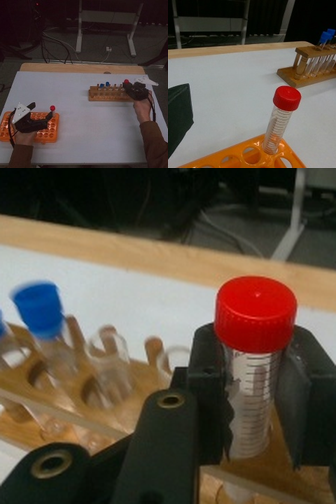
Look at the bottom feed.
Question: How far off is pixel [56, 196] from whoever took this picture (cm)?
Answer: 148.0 cm

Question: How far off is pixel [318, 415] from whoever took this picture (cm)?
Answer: 7.1 cm

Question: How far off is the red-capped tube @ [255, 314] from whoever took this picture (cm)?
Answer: 6.7 cm

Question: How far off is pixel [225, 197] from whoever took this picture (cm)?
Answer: 198.1 cm

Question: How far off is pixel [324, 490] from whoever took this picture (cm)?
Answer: 9.7 cm

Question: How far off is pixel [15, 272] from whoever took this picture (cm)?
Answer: 39.5 cm

